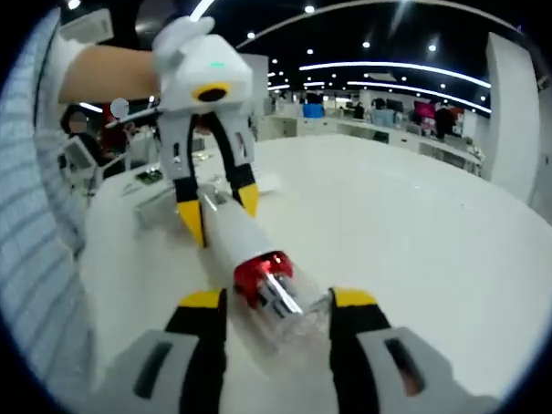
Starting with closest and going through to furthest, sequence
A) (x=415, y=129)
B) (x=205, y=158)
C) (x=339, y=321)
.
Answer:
(x=339, y=321), (x=205, y=158), (x=415, y=129)

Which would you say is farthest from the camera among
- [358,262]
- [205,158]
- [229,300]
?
[205,158]

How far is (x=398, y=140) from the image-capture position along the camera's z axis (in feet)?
5.922

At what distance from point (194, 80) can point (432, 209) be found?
35.8cm

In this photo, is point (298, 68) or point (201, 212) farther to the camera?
point (298, 68)

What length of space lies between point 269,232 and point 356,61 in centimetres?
550.4

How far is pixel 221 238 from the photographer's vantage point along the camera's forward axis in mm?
133

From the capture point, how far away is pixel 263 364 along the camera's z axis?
0.086 m

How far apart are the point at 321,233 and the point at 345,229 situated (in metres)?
0.031

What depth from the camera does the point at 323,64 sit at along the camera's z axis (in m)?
4.187

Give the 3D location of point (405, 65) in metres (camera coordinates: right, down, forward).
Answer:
(2.974, -3.267, 2.682)

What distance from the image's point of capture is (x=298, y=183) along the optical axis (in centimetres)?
33.3

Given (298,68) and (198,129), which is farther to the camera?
(298,68)

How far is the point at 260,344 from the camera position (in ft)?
0.324

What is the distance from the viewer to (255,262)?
10.8 centimetres

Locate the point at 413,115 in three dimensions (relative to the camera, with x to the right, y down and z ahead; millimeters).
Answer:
(3351, -2232, 3350)

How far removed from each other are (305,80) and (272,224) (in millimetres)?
6115

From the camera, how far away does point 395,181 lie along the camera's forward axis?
0.348 meters

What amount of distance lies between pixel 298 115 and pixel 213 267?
11.400ft

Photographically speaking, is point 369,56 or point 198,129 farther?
point 369,56

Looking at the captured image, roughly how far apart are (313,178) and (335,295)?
0.936 ft

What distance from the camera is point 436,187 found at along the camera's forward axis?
334 millimetres

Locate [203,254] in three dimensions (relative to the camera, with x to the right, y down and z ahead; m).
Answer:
(-0.072, 0.047, 0.174)
